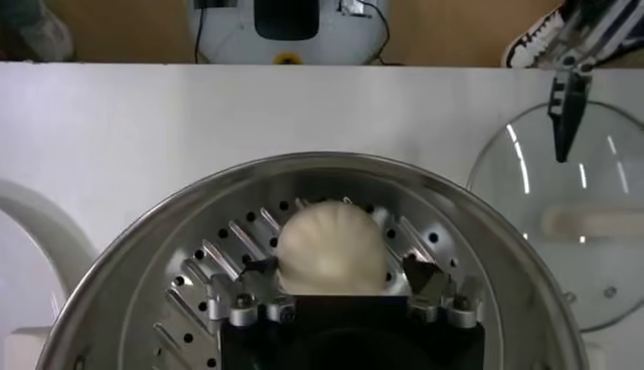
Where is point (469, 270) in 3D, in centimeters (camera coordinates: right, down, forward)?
(10.7, 6.3, 24.6)

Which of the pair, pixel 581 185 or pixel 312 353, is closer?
pixel 312 353

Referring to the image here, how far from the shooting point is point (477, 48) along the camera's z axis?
1.16 m

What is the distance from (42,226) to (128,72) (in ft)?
0.64

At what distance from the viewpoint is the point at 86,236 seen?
1.191 ft

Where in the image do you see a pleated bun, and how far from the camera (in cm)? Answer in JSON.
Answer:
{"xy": [331, 246], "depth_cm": 23.4}

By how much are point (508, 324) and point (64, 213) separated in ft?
1.46

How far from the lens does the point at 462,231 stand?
0.24 meters

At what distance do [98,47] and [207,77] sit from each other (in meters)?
0.94

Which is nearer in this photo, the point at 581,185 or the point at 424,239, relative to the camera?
the point at 424,239

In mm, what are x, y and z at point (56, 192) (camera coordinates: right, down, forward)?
(-296, 7, 360)

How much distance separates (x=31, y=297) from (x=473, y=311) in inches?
16.86

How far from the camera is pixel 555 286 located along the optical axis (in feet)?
0.58

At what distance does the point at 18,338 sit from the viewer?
182 mm

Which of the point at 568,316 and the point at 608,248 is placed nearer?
the point at 568,316

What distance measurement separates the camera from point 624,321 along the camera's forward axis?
41.5 cm

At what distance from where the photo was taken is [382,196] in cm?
24.2

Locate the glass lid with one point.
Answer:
[603,251]

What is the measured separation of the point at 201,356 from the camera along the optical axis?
0.23 metres
